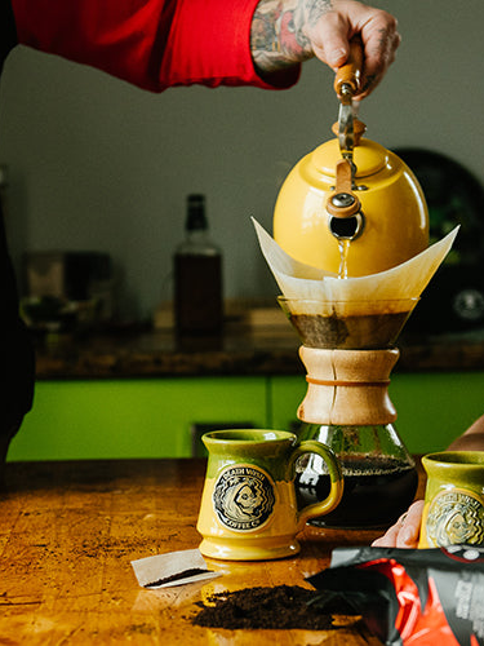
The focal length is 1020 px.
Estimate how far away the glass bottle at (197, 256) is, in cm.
248.6
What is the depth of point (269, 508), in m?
0.905
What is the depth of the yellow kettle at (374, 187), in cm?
104.5
